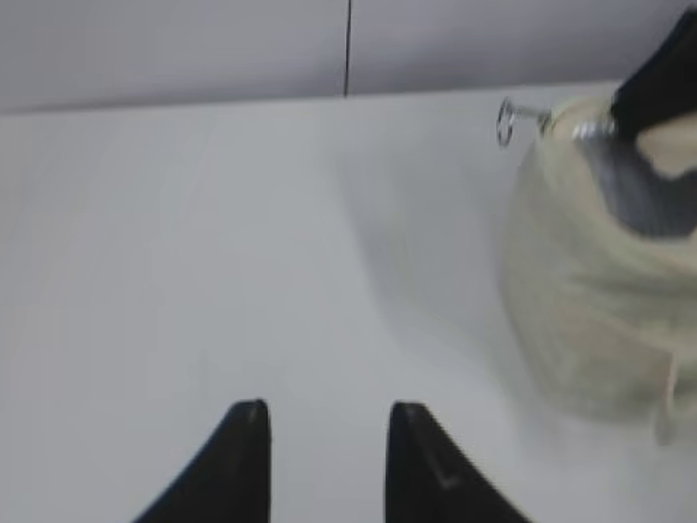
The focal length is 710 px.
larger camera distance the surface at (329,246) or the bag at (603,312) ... The surface at (329,246).
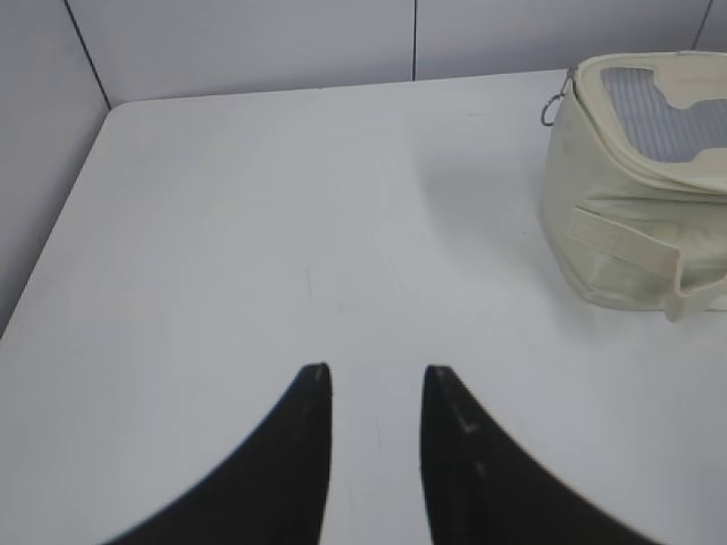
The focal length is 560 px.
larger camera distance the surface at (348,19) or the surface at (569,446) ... The surface at (348,19).
